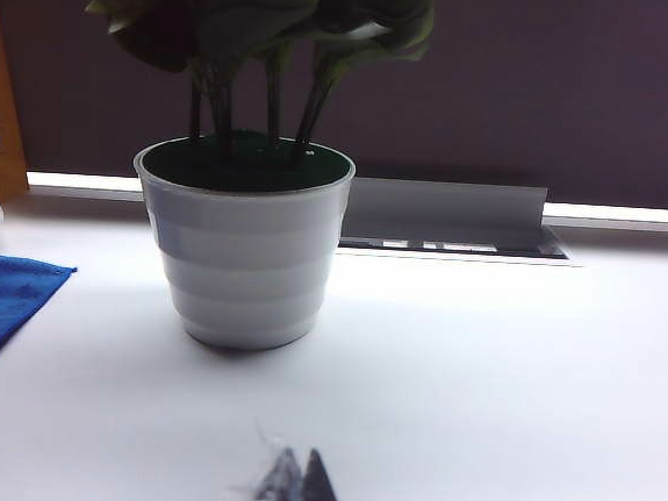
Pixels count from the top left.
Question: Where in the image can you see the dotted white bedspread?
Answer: This photo doesn't show any dotted white bedspread.

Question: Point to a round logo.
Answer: I can't see the round logo here.

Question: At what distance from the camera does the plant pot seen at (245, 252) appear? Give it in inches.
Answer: I'd say 13.8 in.

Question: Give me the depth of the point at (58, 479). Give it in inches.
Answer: Approximately 11.5 in.

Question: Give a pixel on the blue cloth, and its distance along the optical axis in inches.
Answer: (4, 299), 17.5 in

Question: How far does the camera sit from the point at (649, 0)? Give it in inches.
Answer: Depth: 23.5 in.

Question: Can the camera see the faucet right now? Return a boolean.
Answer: false

